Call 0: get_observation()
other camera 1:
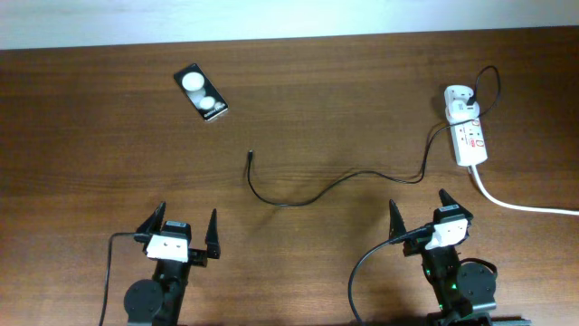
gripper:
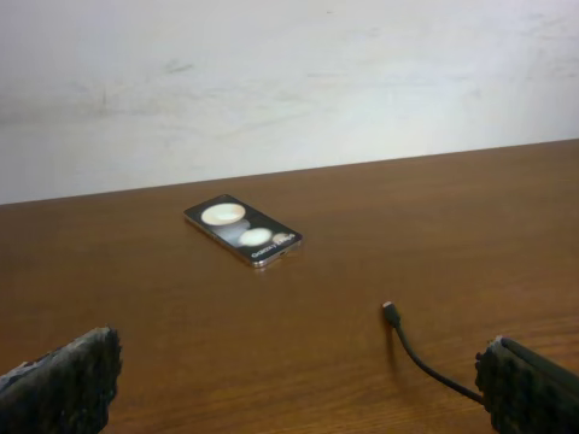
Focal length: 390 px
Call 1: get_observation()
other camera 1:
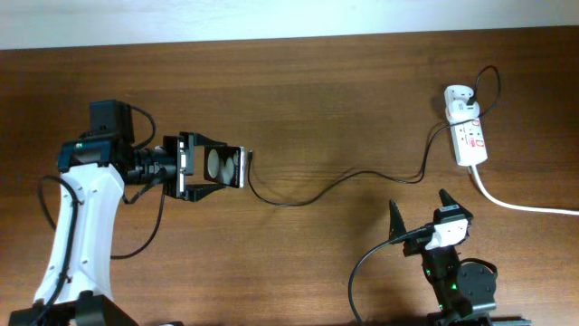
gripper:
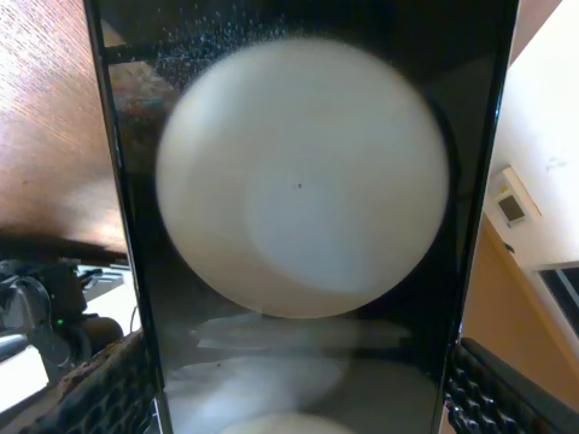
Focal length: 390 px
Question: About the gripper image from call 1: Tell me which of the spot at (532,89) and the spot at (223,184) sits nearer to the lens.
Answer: the spot at (223,184)

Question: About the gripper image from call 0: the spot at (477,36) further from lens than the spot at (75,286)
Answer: yes

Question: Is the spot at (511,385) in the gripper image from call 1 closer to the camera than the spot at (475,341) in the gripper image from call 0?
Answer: yes

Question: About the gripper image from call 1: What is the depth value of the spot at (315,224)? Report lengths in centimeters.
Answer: 7.7 centimetres

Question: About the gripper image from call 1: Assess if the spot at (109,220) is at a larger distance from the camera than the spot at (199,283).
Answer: yes

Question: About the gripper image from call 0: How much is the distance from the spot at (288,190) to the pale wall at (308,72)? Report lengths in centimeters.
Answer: 17.1 centimetres

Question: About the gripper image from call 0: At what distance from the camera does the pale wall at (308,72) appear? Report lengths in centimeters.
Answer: 56.4 centimetres

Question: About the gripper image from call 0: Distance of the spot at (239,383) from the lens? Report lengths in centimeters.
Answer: 29.2 centimetres

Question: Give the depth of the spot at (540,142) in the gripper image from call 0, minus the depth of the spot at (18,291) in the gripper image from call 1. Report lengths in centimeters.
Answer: 20.2 centimetres

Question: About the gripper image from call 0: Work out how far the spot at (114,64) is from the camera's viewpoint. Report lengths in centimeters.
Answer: 52.9 centimetres

